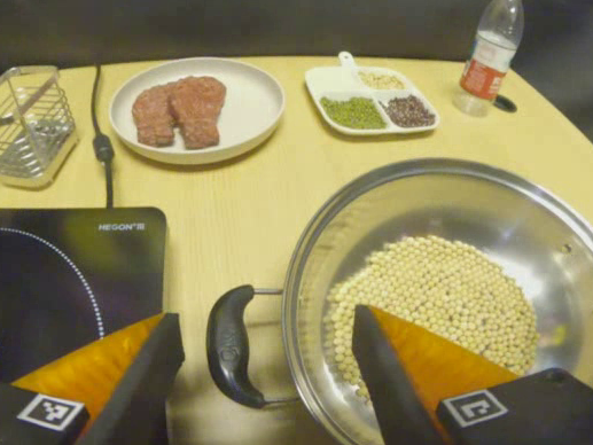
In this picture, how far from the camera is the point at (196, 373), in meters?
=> 0.25 meters.
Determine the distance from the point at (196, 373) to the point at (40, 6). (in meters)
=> 0.60 meters.
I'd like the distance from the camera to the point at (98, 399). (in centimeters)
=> 9 centimeters.
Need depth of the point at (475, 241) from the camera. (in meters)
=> 0.32 meters.
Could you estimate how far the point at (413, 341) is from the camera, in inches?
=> 5 inches.
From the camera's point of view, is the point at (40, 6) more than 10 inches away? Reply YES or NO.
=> YES.
